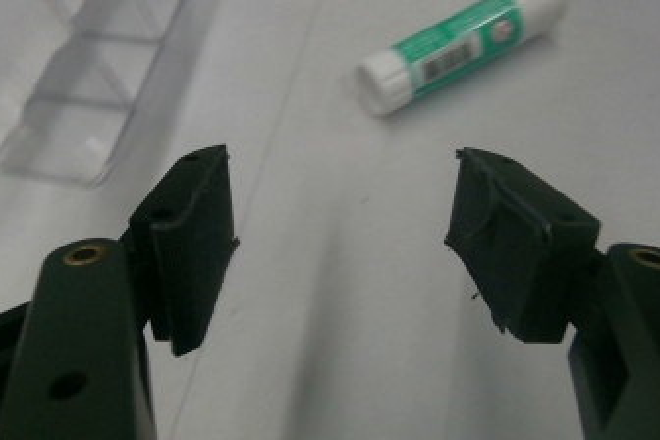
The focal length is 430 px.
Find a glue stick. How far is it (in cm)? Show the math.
Location: (411, 67)
Edge pixels: (450, 18), (475, 67)
Size in pixels = sqrt((475 - 450)^2 + (67 - 18)^2) = 55 px
Actual size ≈ 2.3 cm
Depth = focal length * actual size / size in pixels = 430 * 2.3 / 55 = 18.0 cm
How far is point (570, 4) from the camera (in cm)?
21.2
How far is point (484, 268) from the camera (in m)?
0.100
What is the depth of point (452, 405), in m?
0.147
